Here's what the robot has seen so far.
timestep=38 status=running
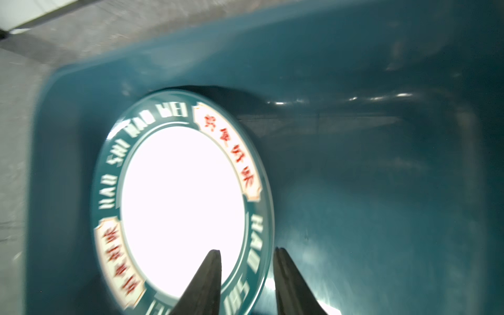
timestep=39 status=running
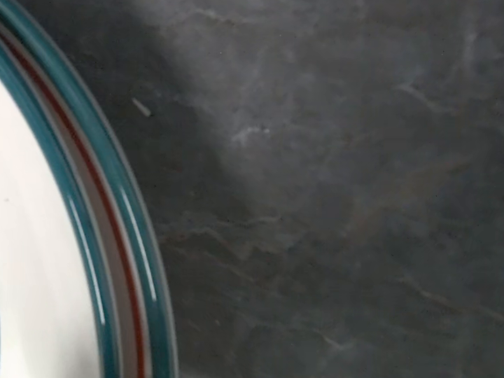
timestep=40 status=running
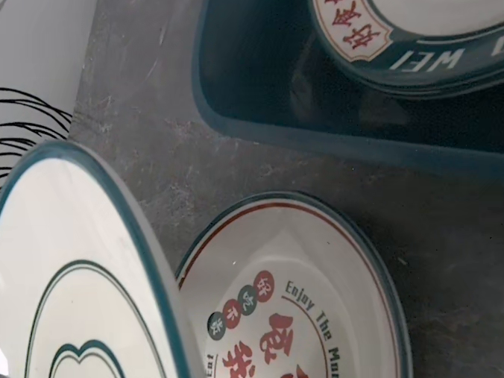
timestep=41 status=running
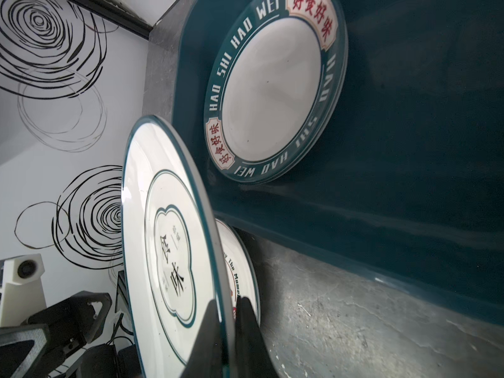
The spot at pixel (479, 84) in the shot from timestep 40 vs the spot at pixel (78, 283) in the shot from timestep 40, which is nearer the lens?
The spot at pixel (78, 283) in the shot from timestep 40
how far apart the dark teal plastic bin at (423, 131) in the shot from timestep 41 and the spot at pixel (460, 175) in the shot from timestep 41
3.5 centimeters
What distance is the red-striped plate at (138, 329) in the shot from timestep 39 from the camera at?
9.2 centimeters
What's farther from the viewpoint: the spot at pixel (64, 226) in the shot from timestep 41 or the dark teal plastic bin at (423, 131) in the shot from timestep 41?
The spot at pixel (64, 226) in the shot from timestep 41
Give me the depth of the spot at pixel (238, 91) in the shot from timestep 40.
29.9 centimeters
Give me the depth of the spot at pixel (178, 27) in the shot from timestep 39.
10.8 centimeters
